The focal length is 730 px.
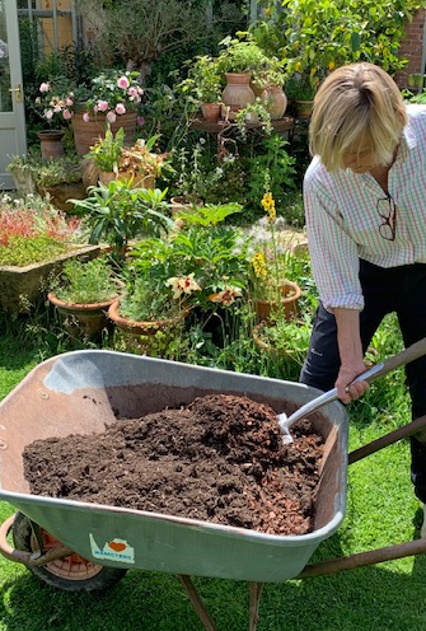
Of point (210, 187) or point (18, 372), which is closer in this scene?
point (18, 372)

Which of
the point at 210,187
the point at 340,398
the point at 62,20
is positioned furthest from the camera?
the point at 62,20

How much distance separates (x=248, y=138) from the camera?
695 centimetres

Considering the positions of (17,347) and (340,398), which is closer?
(340,398)

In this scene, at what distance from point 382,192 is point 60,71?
7.23 m

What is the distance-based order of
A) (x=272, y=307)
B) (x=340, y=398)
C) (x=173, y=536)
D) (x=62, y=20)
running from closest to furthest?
(x=173, y=536) < (x=340, y=398) < (x=272, y=307) < (x=62, y=20)

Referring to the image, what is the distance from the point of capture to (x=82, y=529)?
2.04 meters

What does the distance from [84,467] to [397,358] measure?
40.4 inches

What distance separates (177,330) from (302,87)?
15.8ft

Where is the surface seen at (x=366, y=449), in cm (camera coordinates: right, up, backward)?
(52, -46, -248)

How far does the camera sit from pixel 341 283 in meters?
2.27

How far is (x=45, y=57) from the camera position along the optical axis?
8814 mm

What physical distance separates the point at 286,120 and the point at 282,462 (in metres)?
5.24

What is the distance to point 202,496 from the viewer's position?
220 cm

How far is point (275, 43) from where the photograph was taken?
307 inches

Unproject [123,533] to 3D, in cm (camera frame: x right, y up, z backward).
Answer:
(-24, -60, -201)

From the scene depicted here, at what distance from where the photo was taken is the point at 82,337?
14.1 ft

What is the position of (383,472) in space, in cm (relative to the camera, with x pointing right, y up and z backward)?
(76, -70, -323)

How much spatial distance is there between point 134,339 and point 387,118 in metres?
2.32

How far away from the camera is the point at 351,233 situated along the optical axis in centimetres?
228

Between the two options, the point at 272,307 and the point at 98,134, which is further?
the point at 98,134

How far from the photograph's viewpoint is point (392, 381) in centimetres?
365

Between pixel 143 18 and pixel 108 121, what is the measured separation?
7.31 ft
